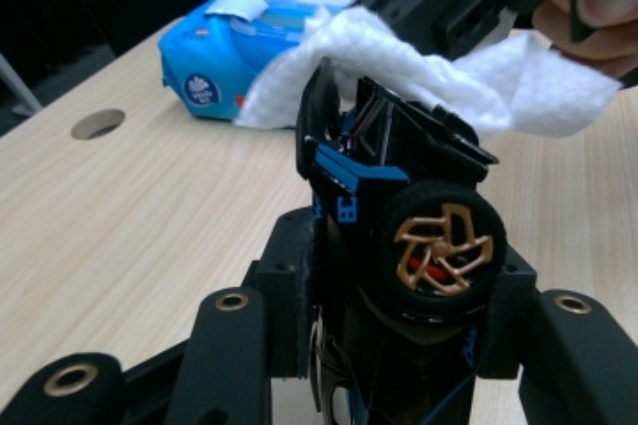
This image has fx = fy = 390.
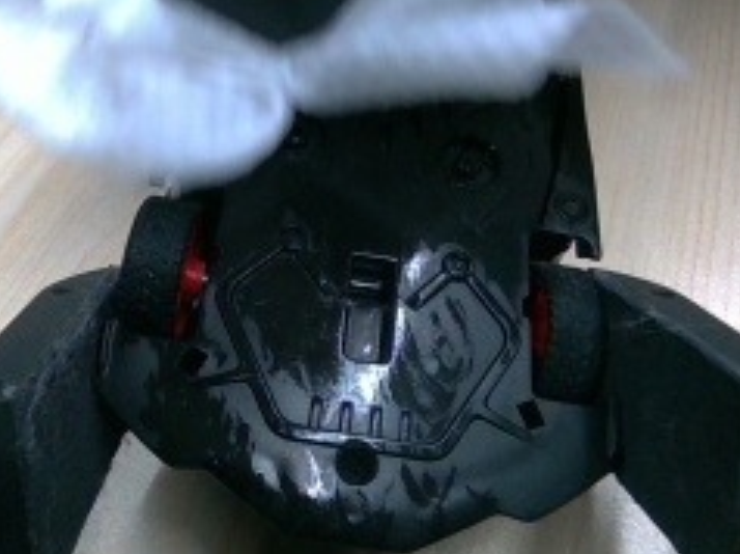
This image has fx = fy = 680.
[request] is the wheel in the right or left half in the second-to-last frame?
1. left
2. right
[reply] 2. right
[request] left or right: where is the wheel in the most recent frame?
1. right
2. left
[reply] 2. left
